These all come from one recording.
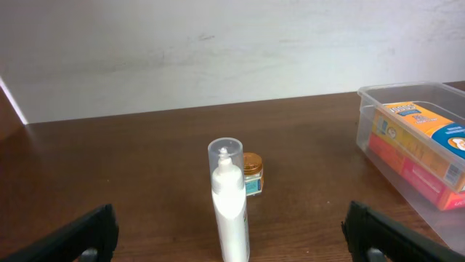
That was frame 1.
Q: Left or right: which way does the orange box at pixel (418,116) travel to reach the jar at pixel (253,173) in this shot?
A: left
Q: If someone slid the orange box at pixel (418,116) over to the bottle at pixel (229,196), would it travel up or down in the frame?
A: down
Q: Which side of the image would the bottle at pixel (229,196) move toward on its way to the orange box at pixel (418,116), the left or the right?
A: right
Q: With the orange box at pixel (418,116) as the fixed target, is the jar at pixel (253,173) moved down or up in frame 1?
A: up
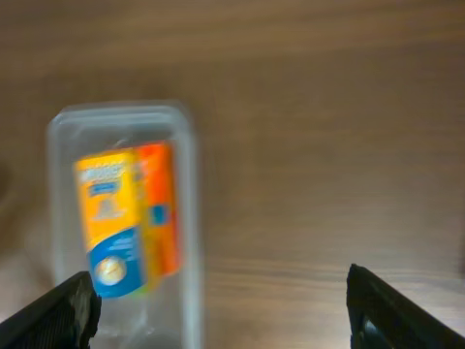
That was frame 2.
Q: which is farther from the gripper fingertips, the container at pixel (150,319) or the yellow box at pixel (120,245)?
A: the container
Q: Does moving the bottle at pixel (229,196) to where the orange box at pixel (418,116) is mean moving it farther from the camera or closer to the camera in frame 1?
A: farther
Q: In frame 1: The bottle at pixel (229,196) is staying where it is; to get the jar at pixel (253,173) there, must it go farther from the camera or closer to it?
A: closer
